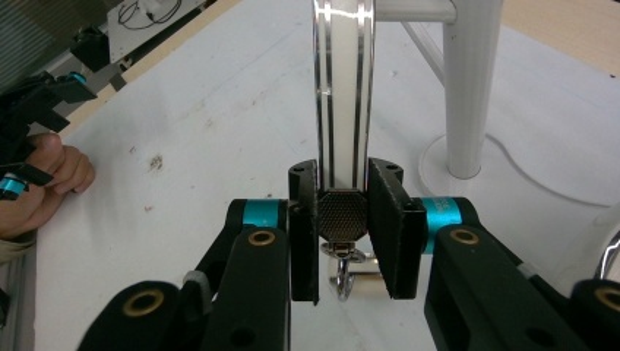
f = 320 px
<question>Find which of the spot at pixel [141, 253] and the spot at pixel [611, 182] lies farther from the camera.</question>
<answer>The spot at pixel [141, 253]</answer>
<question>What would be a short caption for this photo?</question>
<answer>Black gripper grasping a striped white strap</answer>
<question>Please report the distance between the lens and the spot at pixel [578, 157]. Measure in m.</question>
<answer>Approx. 0.198 meters</answer>
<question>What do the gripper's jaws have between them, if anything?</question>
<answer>The jaws are closed around a white strap-like item with silver stripes and a textured dark metal end.</answer>
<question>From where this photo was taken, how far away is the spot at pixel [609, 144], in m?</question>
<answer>Approx. 0.196 meters</answer>
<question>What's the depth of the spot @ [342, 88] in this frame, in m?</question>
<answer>Approx. 0.075 meters</answer>
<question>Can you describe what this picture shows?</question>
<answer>A black gripper with teal bands holds a silver-striped white strap with a metal clasp over a scuffed white surface, with a white tubular stand nearby and a person's hand at the left.</answer>
